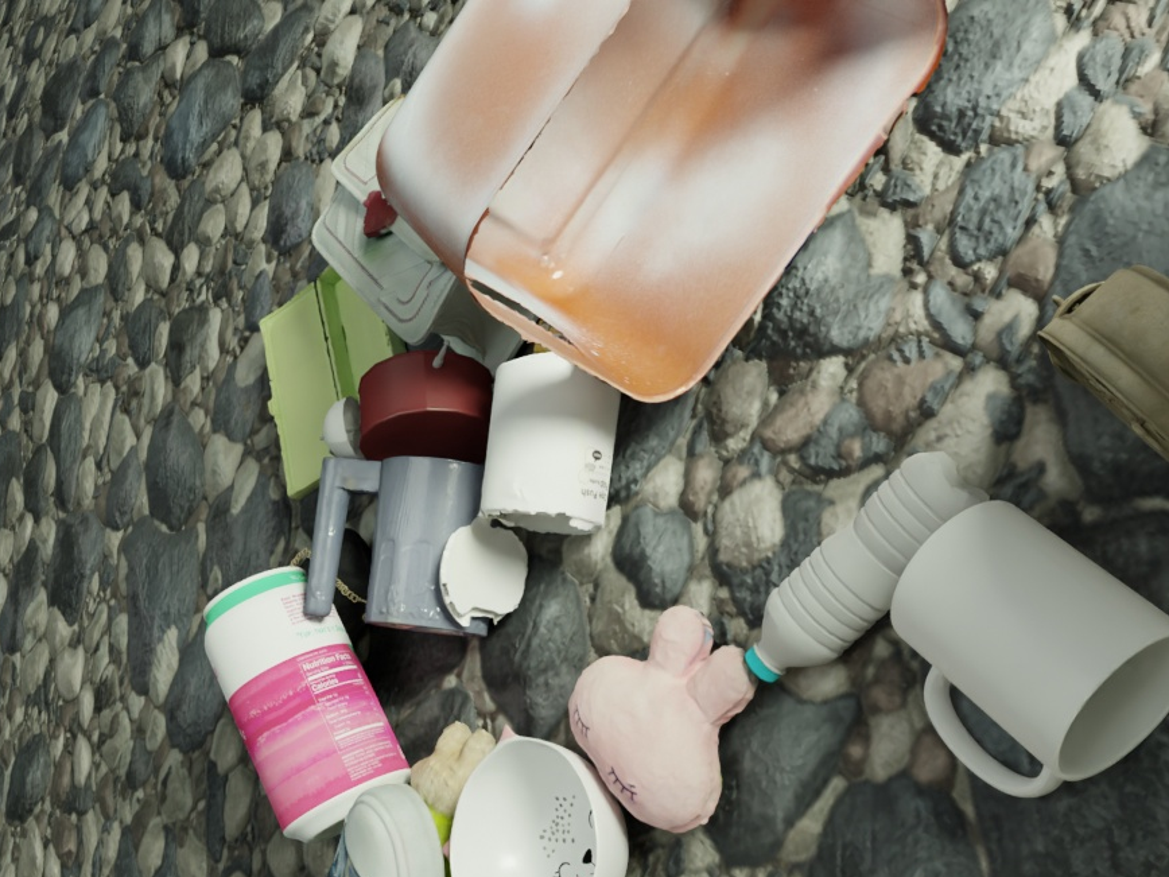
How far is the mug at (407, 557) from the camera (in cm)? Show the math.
Edge pixels: (316, 513), (478, 513)
Actual size ≈ 10.4 cm
Size in pixels = 478 − 316 = 162 px
Focal length ≈ 1240 px
Distance from the camera = focal length × actual size / size in pixels = 1240 × 10.4 / 162 = 79.6 cm
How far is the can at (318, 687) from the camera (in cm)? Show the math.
Edge pixels: (240, 581), (345, 818)
Actual size ≈ 17.0 cm
Size in pixels = √((345 − 240)² + (818 − 581)²) = 259 px
Distance from the camera = focal length × actual size / size in pixels = 1240 × 17.0 / 259 = 81.4 cm
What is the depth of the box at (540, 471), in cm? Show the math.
Edge pixels: (571, 363), (493, 624)
Actual size ≈ 16.3 cm
Size in pixels = √((571 − 493)² + (624 − 363)²) = 272 px
Distance from the camera = focal length × actual size / size in pixels = 1240 × 16.3 / 272 = 74.3 cm
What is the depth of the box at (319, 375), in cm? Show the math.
Edge pixels: (390, 331), (286, 494)
Actual size ≈ 15.2 cm
Size in pixels = √((390 − 286)² + (494 − 331)²) = 193 px
Distance from the camera = focal length × actual size / size in pixels = 1240 × 15.2 / 193 = 97.7 cm
